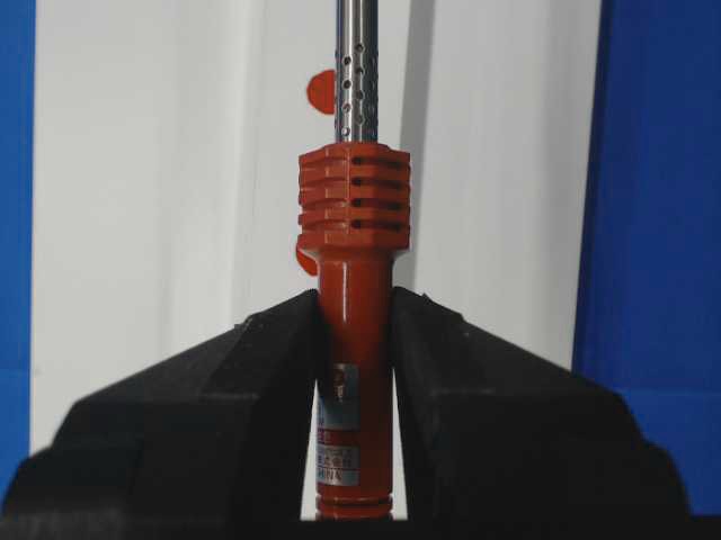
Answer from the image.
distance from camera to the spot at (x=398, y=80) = 11.3 inches
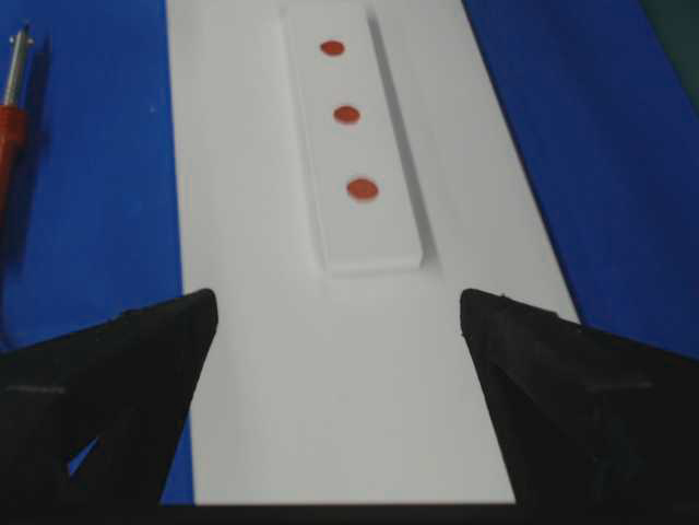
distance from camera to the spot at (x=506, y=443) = 5.4 inches
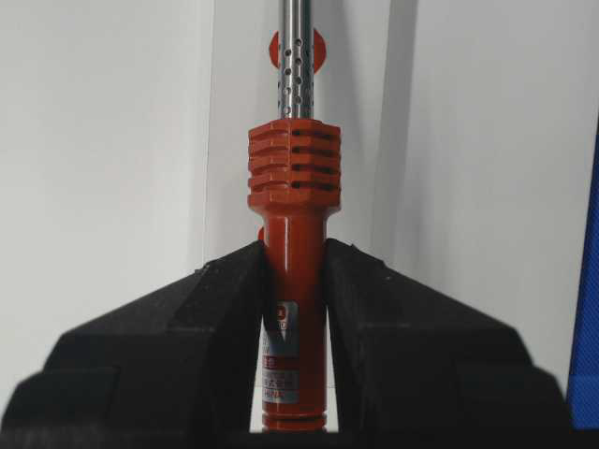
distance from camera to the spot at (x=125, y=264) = 8.4 inches
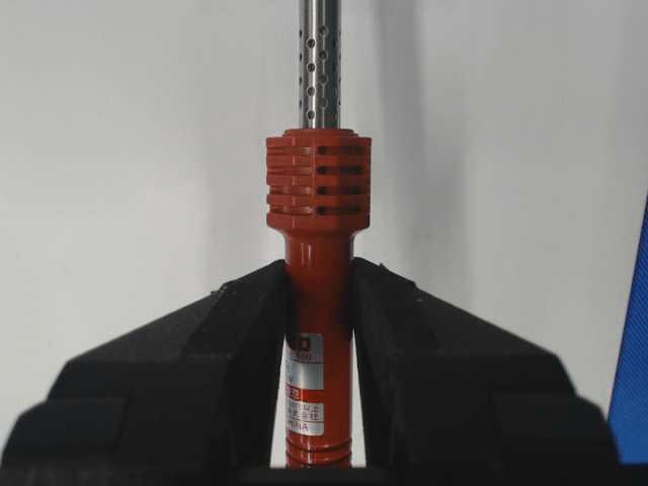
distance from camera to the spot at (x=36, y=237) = 8.0 inches
